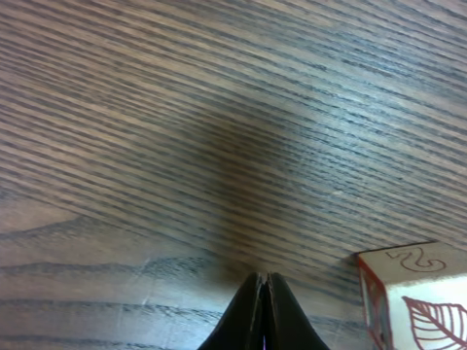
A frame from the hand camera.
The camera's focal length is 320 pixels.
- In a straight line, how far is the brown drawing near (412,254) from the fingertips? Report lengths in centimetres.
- 5.2 centimetres
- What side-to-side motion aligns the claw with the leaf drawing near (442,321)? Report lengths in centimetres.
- right 4.9 centimetres
